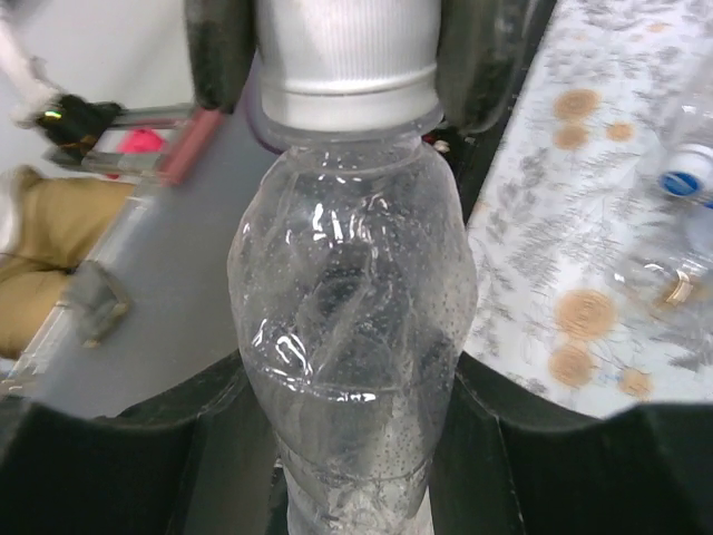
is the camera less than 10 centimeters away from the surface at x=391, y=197 yes
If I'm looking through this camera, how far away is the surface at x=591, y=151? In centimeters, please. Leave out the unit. 38.4
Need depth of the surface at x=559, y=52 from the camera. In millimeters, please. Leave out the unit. 455
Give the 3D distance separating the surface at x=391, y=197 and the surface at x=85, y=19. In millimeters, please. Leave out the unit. 2211
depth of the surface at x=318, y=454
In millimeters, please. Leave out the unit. 88
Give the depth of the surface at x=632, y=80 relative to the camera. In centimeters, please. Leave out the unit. 39.9
